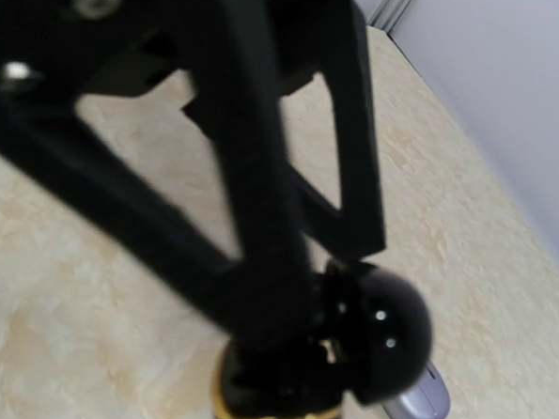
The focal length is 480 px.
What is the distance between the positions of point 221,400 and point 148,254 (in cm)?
2.7

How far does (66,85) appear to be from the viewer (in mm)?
79

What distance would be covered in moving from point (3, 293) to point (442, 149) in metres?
0.523

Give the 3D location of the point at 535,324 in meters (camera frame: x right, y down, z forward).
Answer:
(0.256, 0.115, 0.441)

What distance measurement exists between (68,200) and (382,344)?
0.190 ft

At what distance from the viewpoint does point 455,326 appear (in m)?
0.384

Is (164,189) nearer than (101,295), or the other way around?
(101,295)

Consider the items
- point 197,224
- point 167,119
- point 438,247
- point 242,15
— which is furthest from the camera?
point 438,247

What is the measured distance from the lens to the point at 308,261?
78 millimetres

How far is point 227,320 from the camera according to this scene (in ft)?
0.264

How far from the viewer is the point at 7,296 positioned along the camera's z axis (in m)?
0.234

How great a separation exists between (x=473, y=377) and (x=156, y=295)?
0.253 m

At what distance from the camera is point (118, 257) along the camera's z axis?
284 mm

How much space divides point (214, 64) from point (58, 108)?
0.120ft

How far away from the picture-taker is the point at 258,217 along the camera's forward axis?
0.240 feet

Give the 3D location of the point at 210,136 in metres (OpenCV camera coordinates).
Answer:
(-0.010, -0.011, 0.070)

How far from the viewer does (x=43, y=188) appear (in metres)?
0.080

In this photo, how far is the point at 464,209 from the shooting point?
1.699 ft

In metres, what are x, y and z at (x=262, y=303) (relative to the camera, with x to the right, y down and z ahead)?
(-0.003, 0.015, 0.078)

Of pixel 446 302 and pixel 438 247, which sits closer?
pixel 446 302

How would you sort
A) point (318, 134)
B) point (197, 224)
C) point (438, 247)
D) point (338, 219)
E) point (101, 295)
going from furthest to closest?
point (318, 134)
point (438, 247)
point (197, 224)
point (101, 295)
point (338, 219)

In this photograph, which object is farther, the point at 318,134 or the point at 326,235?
the point at 318,134

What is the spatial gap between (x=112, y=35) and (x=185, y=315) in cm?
22.8
